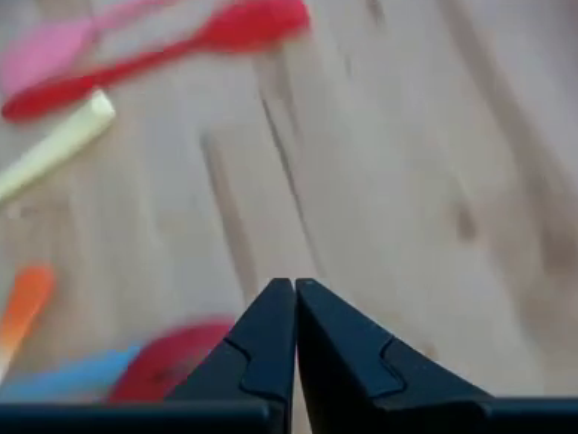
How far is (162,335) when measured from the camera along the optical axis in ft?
0.793

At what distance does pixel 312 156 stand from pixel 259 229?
0.052 metres

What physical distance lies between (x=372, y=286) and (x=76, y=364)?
0.166m

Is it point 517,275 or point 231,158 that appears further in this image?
point 231,158

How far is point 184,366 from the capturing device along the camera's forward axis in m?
0.237

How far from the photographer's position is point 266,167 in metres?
0.284

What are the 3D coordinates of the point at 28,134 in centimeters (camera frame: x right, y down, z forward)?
(-17.0, -5.4, 30.6)

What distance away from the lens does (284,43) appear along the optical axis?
0.991 feet

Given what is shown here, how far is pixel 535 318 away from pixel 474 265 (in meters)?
0.039

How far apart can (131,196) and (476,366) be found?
0.212 m

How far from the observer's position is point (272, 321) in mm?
82

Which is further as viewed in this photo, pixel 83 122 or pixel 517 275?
pixel 83 122

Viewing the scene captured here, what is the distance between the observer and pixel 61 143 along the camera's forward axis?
0.956 feet

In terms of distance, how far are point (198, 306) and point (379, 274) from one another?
101 mm

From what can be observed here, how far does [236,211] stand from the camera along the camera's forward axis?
280 mm

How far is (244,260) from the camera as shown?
0.893 feet

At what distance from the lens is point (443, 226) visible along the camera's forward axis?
266 mm

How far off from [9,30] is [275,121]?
205 millimetres

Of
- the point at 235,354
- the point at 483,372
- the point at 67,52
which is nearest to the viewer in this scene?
the point at 235,354

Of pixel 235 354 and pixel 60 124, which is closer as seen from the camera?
pixel 235 354

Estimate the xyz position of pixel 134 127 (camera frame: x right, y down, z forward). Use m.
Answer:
(-0.097, -0.057, 0.299)

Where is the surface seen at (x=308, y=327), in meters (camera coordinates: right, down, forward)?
(0.003, 0.020, 0.090)

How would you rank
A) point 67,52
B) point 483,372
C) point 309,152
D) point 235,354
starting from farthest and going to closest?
point 67,52, point 309,152, point 483,372, point 235,354
